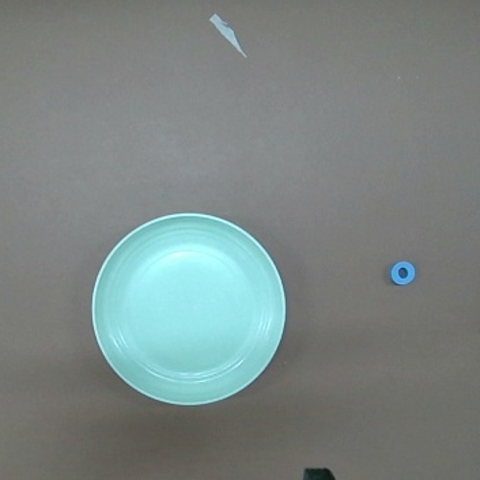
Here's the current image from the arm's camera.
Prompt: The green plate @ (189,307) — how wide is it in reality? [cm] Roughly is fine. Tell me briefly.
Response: Measured across, the green plate @ (189,307) comes to 20 centimetres.

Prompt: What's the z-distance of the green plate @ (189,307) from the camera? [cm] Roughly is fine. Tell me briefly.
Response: The distance between the lens and the green plate @ (189,307) is 56 centimetres.

